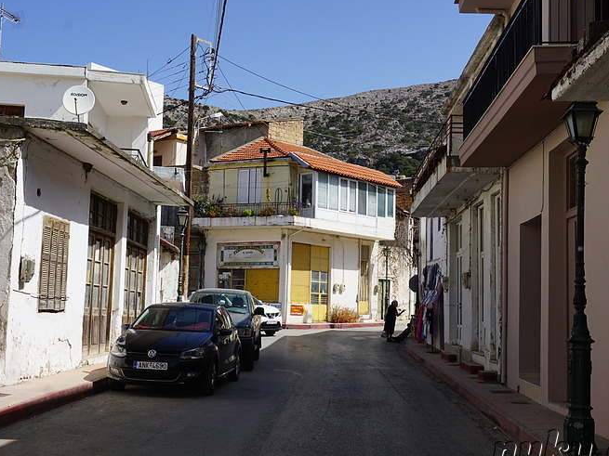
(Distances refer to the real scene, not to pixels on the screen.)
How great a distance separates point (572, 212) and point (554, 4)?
321cm

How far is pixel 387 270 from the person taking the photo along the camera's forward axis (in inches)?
1832

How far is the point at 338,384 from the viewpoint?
14.6 meters

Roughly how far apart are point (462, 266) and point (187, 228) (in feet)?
32.4

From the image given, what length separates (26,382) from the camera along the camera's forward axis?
39.3ft

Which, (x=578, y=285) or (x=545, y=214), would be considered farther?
(x=545, y=214)

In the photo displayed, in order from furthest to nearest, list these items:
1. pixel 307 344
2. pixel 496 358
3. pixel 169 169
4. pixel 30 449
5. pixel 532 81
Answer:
pixel 169 169 → pixel 307 344 → pixel 496 358 → pixel 532 81 → pixel 30 449

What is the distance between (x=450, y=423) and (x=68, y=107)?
394 inches

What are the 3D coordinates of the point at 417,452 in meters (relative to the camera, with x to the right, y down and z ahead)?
(1.27, 2.52, 8.15)

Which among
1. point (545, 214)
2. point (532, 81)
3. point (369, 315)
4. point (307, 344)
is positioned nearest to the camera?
point (532, 81)

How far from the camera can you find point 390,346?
27221 mm

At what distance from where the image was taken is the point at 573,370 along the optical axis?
779 centimetres

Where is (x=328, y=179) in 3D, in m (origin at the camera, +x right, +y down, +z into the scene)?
(1.41, -2.83, 42.42)

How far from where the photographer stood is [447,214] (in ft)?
76.1

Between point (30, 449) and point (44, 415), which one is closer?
point (30, 449)

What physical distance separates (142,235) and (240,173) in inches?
894

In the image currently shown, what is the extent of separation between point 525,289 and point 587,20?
5005 mm

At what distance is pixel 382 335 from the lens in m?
31.6

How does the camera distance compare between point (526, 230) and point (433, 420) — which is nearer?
point (433, 420)

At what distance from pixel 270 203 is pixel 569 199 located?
3096cm

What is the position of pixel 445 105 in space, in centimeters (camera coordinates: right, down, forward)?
(429, -373, 2207)

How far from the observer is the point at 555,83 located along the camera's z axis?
803 cm

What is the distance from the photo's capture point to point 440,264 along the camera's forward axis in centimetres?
2546
